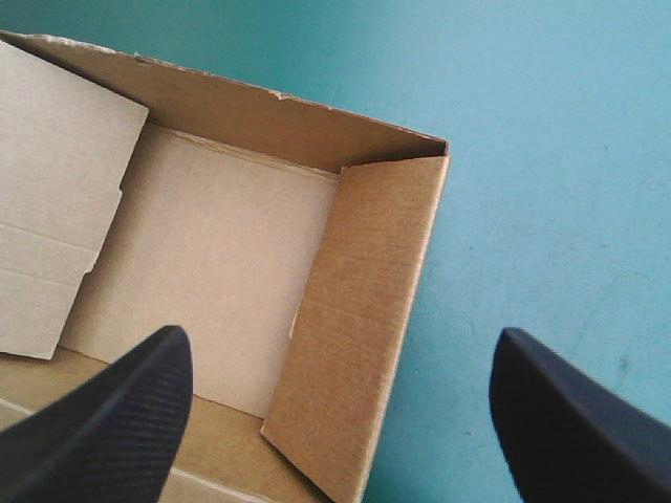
What's the depth to the point at <553, 132> in inches? No need to be exact. 15
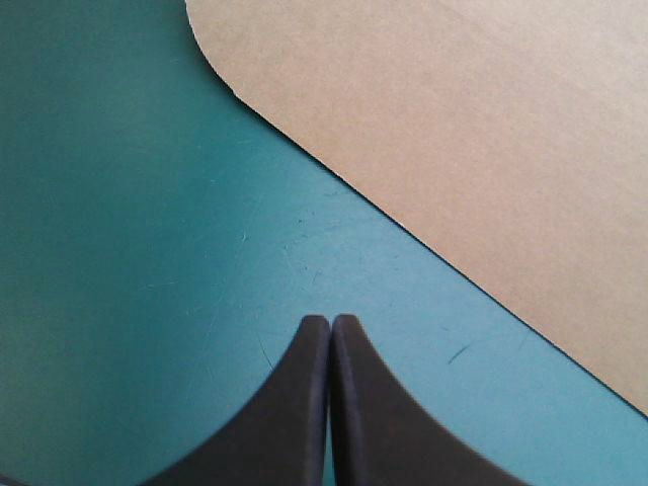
What's the depth to the point at <71, 26> in inches? No need to be exact. 12
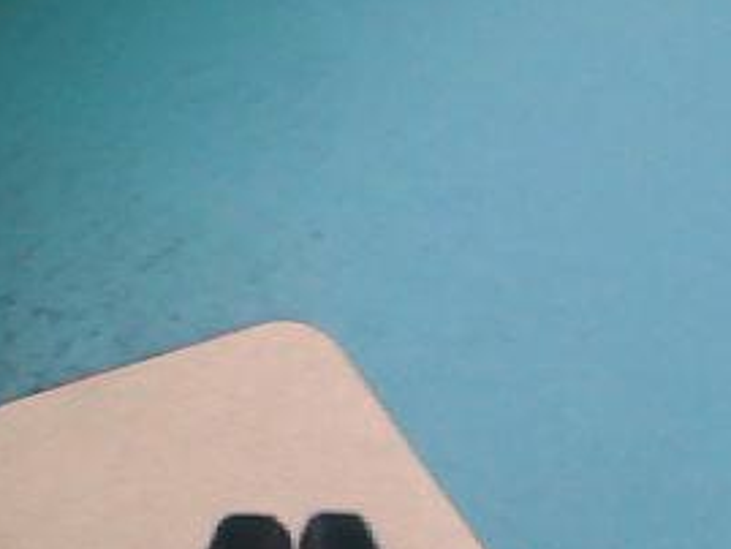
What's the depth to the point at <531, 286> in inches? No need to be exact. 16
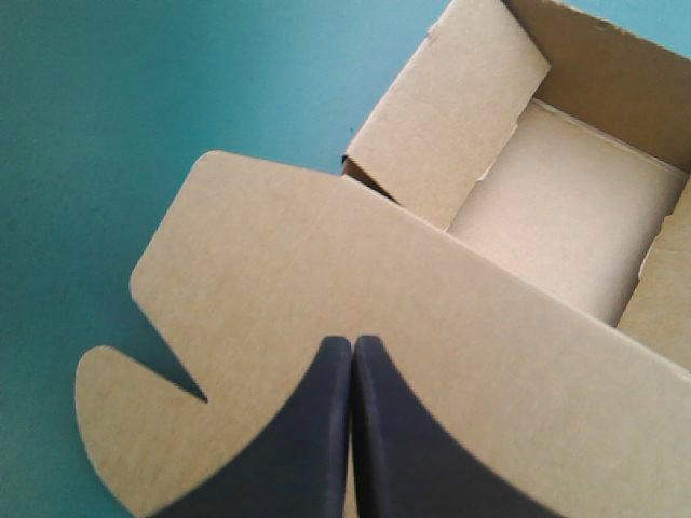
What's the depth to the point at <677, 256> in inches? No need to be exact. 15
